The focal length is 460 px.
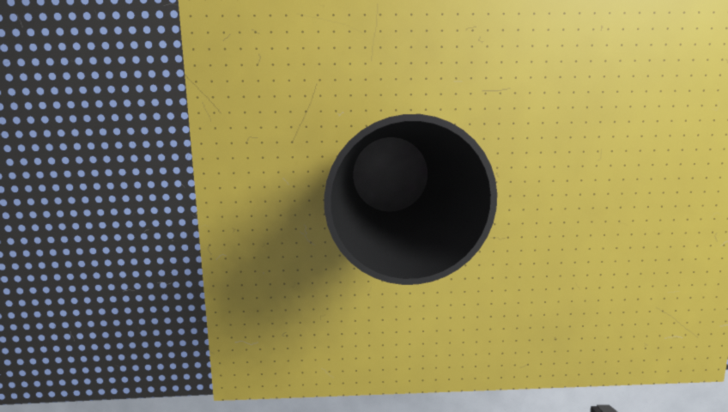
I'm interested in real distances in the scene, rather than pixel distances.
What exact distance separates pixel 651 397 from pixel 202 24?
1667 millimetres

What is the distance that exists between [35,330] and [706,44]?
1.595ft

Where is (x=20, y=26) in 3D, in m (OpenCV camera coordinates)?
(-0.208, -0.109, 0.277)

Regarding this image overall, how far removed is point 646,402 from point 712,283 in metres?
1.38

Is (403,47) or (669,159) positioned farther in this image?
(669,159)

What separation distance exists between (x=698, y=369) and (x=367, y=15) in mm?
350

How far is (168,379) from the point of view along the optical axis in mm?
326

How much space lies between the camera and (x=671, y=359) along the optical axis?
1.113 feet

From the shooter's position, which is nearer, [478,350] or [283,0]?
[283,0]

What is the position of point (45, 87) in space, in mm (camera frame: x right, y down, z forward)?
(-198, -74, 284)

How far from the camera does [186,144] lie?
0.29m

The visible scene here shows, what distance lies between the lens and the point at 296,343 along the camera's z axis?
12.78 inches

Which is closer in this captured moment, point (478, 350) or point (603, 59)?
point (603, 59)

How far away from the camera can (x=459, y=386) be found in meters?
0.34

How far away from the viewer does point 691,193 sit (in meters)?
0.32

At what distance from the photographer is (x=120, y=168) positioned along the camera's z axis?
0.30 meters

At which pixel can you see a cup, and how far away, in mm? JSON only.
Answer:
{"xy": [410, 199], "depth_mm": 303}

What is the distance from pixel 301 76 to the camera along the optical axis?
0.29m
